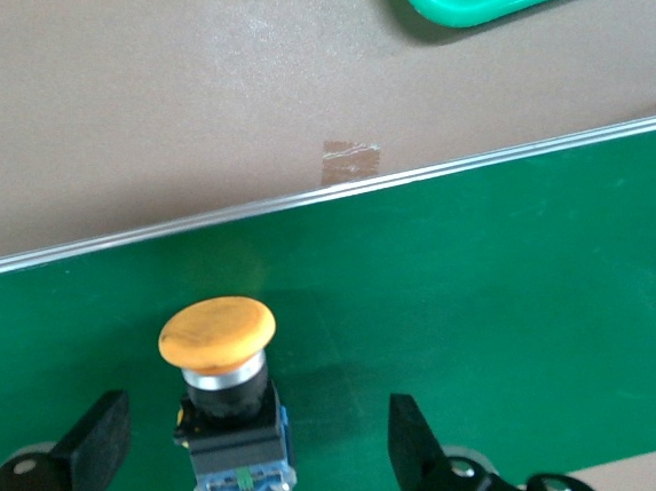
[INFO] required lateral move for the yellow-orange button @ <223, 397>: left
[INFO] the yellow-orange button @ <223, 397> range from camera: 0.139 m
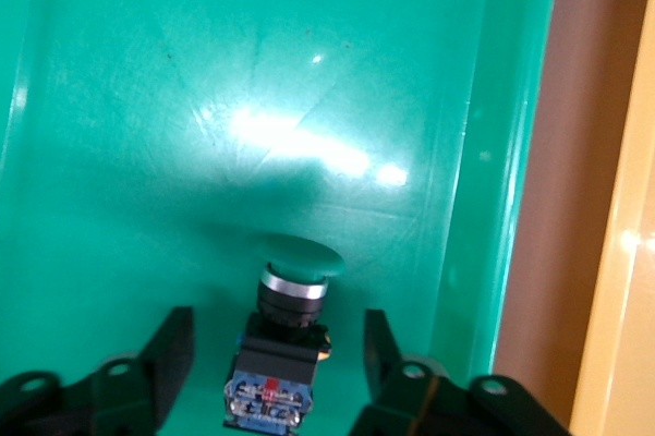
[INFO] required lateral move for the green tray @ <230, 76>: left
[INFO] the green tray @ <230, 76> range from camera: 0.198 m
